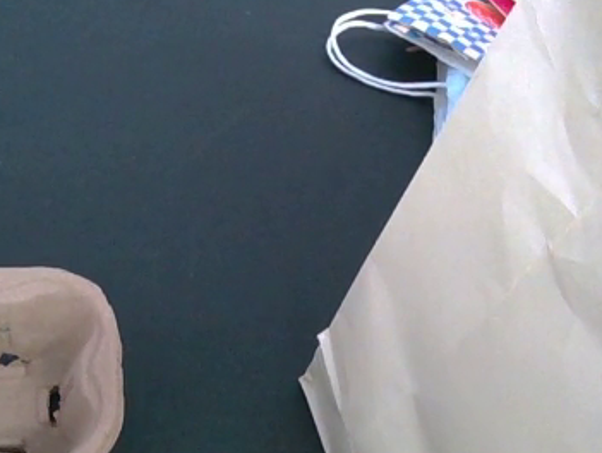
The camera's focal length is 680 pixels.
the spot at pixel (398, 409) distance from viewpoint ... 256 mm
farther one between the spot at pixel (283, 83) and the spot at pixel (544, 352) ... the spot at pixel (283, 83)
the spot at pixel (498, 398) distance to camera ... 201 mm
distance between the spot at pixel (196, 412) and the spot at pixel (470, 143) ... 207 mm
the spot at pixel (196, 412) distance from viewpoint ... 337 mm
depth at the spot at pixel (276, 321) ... 383 mm
